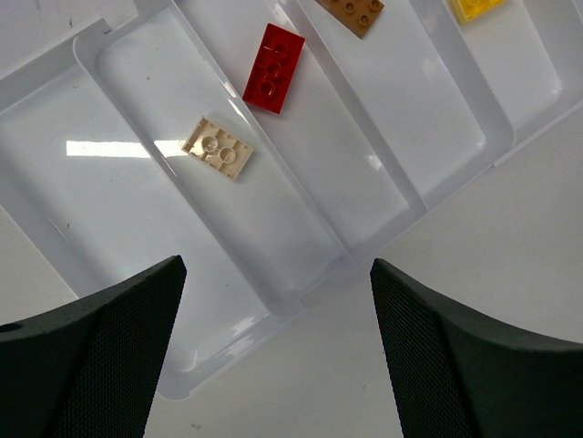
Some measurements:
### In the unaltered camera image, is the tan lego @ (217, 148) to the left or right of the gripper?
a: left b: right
a

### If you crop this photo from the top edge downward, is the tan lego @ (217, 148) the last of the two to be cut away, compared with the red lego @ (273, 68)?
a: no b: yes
b

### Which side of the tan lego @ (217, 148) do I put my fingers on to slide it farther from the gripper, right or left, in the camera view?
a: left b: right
b

